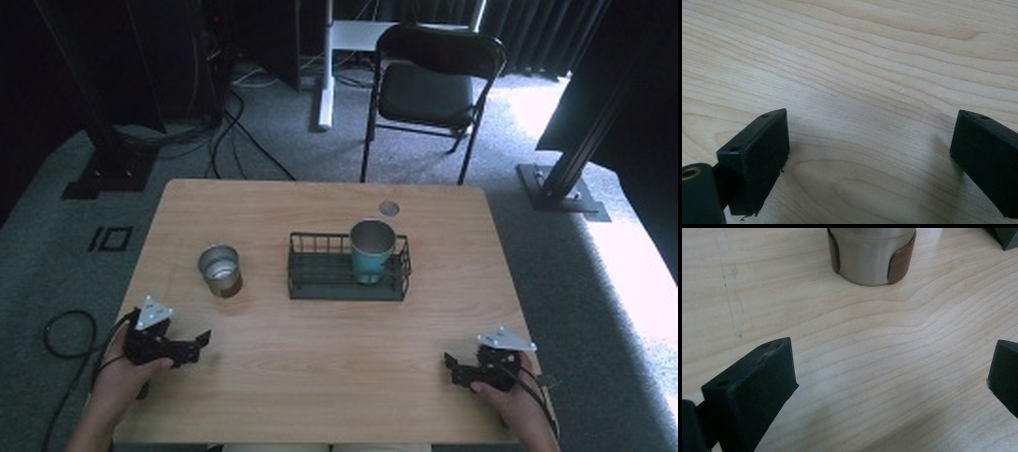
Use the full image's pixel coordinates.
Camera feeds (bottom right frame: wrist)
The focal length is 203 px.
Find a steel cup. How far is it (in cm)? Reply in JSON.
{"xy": [872, 253], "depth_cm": 14.2}
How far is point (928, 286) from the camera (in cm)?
17.4
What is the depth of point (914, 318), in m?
0.156
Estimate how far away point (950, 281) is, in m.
0.178
